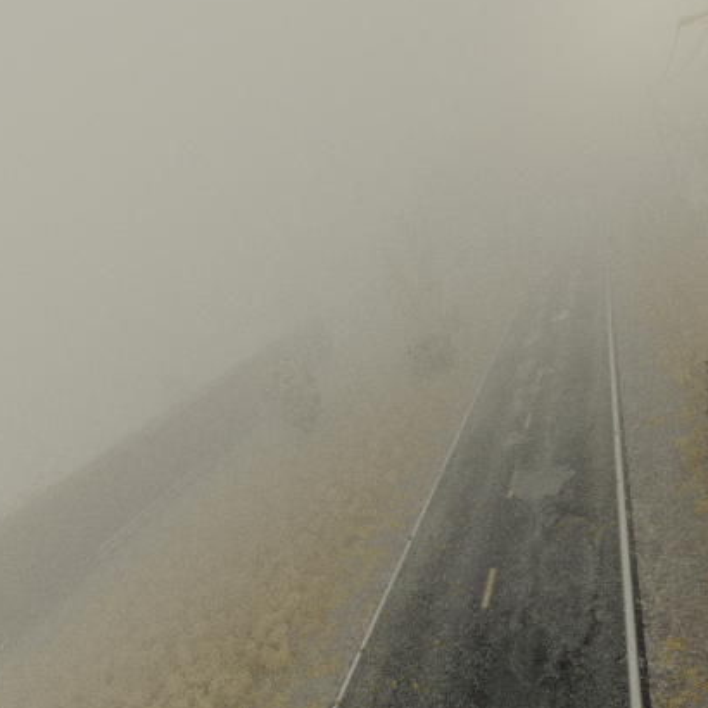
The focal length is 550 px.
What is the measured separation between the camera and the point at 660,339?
2520 cm

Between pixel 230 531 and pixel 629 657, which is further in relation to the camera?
pixel 230 531

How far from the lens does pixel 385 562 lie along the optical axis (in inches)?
750

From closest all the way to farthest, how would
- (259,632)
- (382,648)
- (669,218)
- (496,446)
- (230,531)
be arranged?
(382,648)
(259,632)
(496,446)
(230,531)
(669,218)

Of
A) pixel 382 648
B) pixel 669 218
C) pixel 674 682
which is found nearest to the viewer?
pixel 674 682

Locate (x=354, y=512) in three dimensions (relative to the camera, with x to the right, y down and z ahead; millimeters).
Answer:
(109, 6715, 23162)

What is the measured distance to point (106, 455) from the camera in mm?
34070

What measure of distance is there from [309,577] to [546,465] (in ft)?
31.6

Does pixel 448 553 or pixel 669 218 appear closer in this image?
pixel 448 553

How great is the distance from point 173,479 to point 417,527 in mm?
21602

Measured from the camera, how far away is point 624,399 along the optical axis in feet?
71.3

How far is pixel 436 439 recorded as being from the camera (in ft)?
89.3

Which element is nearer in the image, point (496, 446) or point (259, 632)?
point (259, 632)

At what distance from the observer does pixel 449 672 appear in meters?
12.8

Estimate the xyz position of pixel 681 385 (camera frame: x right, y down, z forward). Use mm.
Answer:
(12580, 1243, 20320)

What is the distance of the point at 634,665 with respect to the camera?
35.3 ft

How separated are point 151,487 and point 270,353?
17663 millimetres

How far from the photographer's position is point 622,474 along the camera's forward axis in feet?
55.8

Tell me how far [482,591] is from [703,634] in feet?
18.1
